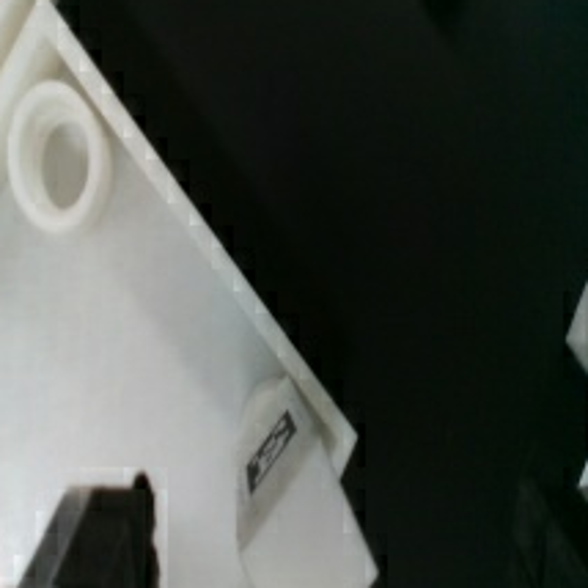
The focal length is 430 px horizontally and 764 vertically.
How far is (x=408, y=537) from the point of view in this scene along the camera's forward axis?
9.29 inches

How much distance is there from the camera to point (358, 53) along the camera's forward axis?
0.22 metres

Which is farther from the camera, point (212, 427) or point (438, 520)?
point (438, 520)

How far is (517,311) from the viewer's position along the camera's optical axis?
0.24m

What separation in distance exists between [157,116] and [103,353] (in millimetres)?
66

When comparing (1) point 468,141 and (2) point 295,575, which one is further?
(1) point 468,141

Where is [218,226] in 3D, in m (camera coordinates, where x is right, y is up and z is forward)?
(-0.037, 0.018, 0.211)

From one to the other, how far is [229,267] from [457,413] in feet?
0.45

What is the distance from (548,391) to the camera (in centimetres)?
25.0

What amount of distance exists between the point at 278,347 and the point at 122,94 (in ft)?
0.32

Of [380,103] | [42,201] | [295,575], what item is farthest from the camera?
[380,103]

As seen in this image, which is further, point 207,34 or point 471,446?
point 471,446

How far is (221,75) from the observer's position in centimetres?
20.8

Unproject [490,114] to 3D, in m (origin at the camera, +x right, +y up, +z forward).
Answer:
(0.108, 0.056, 0.237)

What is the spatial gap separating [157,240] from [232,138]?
4.4 centimetres

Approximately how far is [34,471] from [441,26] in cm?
23.3

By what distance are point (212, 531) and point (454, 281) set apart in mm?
147

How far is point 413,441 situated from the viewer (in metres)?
0.23

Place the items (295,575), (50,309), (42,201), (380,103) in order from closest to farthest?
(295,575) → (42,201) → (50,309) → (380,103)

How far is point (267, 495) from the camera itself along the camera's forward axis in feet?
0.46

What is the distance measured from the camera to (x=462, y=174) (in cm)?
23.5

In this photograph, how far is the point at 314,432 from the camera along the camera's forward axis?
13.8 centimetres

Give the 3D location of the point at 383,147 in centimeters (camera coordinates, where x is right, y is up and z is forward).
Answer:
(4.7, 4.3, 22.6)
